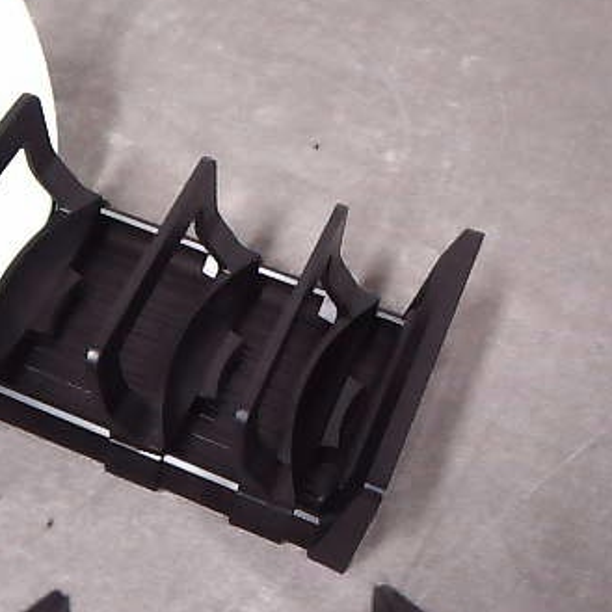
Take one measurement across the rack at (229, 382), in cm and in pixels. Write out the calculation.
Physical size: about 12.2 cm
Opposite edges: (104, 462), (215, 184)
Size in the image = sqrt((215 - 104)^2 + (462 - 184)^2) = 299 px
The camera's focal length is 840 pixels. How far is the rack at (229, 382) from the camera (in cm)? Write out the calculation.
Depth = focal length * physical size / size in the image = 840 * 12.2 / 299 = 34.3 cm
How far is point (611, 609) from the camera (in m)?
0.329
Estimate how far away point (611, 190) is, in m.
0.429
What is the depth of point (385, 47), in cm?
47.4
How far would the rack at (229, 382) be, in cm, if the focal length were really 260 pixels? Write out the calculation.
Depth = focal length * physical size / size in the image = 260 * 12.2 / 299 = 10.6 cm
